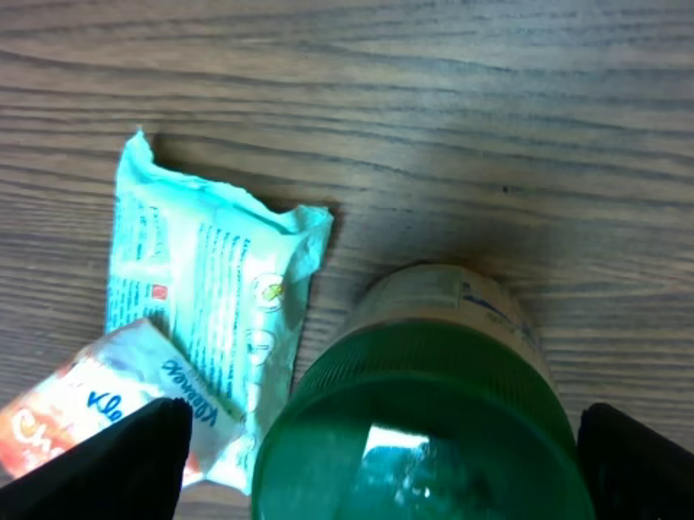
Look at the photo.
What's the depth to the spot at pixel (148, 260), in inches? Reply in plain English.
Measured from the camera, the spot at pixel (148, 260) is 6.3 inches away.

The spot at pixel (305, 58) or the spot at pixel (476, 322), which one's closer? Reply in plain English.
In the comparison between the spot at pixel (476, 322) and the spot at pixel (305, 58), the closer to the camera is the spot at pixel (476, 322).

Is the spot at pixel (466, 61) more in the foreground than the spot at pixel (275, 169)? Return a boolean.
true

